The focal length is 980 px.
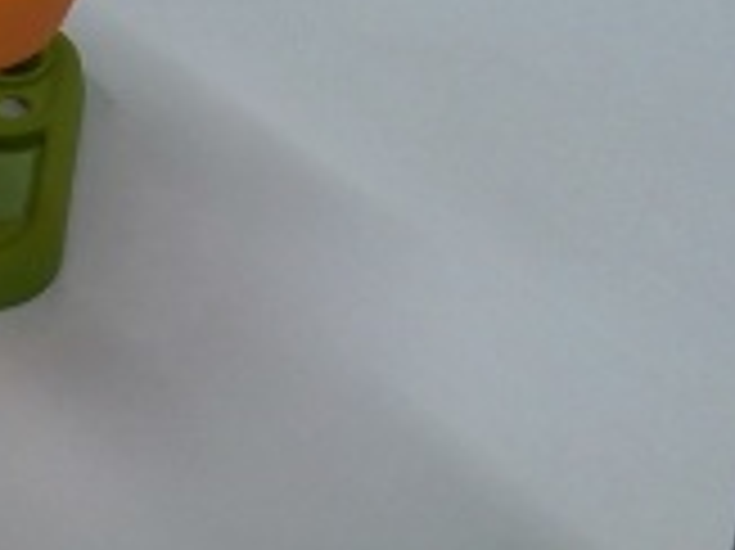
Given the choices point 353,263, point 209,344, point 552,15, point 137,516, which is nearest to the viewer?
point 137,516

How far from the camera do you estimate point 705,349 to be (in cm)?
21.4

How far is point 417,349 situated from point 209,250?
46 mm

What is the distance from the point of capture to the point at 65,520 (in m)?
0.155

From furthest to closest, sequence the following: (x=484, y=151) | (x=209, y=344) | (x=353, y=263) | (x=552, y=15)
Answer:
1. (x=552, y=15)
2. (x=484, y=151)
3. (x=353, y=263)
4. (x=209, y=344)

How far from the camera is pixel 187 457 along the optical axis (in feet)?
0.552

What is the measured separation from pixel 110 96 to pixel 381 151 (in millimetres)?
64

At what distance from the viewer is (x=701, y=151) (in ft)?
0.844

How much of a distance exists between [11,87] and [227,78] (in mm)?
56

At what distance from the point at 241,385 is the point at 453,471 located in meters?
0.041

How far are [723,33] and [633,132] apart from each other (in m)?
0.056

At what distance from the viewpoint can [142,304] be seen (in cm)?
18.8

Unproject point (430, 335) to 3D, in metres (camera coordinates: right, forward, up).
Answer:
(0.012, 0.200, -0.012)

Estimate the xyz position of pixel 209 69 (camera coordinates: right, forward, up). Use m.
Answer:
(-0.039, 0.240, 0.049)

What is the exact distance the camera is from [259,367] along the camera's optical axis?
185 millimetres

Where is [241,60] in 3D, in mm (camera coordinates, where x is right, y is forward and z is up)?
(-32, 245, 52)

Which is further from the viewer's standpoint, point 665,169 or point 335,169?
point 665,169

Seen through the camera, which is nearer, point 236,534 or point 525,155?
point 236,534

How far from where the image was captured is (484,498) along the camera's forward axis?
7.00 inches

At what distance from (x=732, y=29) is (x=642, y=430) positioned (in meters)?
0.144

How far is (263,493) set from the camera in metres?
0.168

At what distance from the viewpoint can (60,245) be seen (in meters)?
0.186

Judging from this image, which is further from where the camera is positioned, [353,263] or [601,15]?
[601,15]
